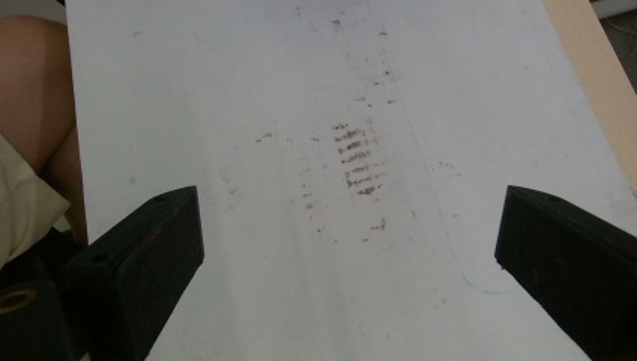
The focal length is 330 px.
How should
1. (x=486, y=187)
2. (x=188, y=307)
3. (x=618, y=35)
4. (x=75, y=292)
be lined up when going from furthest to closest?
(x=618, y=35)
(x=486, y=187)
(x=188, y=307)
(x=75, y=292)

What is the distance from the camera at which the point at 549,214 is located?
0.077 meters

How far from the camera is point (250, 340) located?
26.3 centimetres

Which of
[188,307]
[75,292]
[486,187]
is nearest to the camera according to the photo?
[75,292]

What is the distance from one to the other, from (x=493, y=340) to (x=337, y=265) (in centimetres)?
15.1

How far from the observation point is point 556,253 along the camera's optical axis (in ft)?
0.247

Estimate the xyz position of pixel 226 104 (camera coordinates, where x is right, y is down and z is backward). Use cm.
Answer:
(-8.7, -7.1, -30.8)

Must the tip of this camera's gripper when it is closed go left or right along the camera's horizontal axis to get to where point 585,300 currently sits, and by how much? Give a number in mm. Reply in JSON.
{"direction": "right", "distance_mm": 47}

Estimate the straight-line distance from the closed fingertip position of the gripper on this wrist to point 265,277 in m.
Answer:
0.187

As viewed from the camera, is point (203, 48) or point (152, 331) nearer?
point (152, 331)

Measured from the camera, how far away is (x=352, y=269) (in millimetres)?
283

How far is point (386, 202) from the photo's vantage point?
0.987 feet

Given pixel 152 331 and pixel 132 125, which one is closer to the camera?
pixel 152 331

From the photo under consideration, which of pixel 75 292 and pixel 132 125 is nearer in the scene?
pixel 75 292

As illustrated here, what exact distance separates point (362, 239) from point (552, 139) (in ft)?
0.746

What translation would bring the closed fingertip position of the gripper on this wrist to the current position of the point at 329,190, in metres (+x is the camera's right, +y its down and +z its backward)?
(0.002, 0.003, -0.186)

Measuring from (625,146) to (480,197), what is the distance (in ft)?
0.595

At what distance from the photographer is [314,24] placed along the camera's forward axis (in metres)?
0.339

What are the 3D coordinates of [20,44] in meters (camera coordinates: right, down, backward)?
(-0.332, -0.151, -0.363)

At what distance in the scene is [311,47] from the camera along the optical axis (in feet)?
1.088

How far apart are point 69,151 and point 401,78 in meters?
0.439

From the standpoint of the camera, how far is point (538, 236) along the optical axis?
0.266 ft

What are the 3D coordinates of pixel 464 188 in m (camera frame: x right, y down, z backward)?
(0.141, 0.008, -0.312)

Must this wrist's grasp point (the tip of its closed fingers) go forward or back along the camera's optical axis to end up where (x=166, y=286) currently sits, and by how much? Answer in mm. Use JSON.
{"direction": "back", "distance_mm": 37}

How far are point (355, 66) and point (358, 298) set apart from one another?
0.728 feet

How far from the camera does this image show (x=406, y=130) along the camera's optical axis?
320mm

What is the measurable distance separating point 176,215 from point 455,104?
31.9cm
